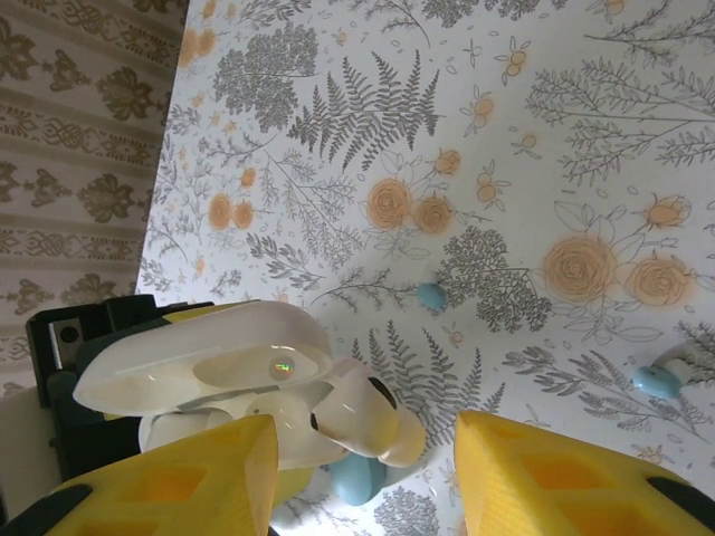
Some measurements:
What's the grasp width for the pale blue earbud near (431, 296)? About 0.021 m across.
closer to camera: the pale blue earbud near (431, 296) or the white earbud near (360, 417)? It looks like the white earbud is nearer.
